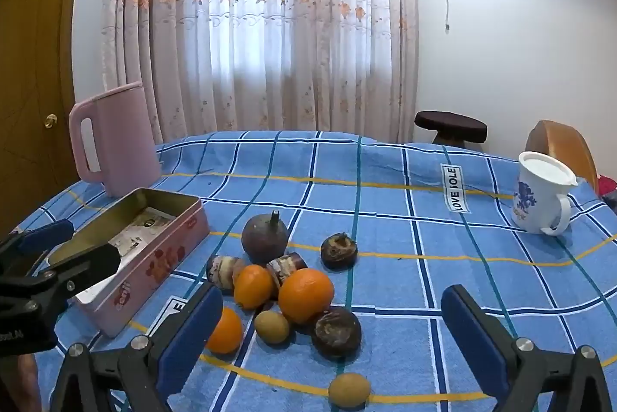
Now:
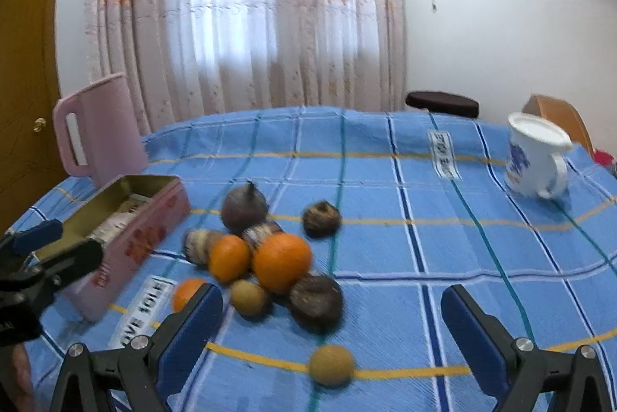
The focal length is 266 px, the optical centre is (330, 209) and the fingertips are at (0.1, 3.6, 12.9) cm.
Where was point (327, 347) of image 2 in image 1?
[345, 374]
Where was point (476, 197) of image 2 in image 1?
[484, 233]
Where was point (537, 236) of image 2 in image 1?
[538, 273]
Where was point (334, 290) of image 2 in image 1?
[354, 323]
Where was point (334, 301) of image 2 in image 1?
[353, 333]
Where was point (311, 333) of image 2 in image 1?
[330, 361]
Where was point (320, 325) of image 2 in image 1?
[339, 354]
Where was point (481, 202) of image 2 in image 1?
[488, 238]
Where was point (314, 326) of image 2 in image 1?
[333, 355]
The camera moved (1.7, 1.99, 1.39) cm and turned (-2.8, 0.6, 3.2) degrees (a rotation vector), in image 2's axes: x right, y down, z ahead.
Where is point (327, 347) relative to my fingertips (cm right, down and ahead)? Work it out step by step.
In image 1: (345, 374)
Lens distortion: too large to triangulate
Depth by eye ≈ 14.0 cm
Right of the camera ≈ -0.2 cm
Down from the camera ≈ 8.0 cm
From the fingertips = (right, down, depth) - fingertips = (-0.2, 8.0, 14.0) - (0.1, 3.6, 12.9) = (-0.3, 4.4, 1.1) cm
Between the fingers? no
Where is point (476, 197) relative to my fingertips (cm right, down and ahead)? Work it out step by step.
In image 1: (484, 233)
Lens distortion: too large to triangulate
Depth by eye ≈ 29.8 cm
Right of the camera ≈ 18.4 cm
Down from the camera ≈ -1.5 cm
From the fingertips = (right, down, depth) - fingertips = (18.4, -1.5, 29.8) - (0.1, 3.6, 12.9) = (18.3, -5.1, 16.9) cm
Between the fingers? no
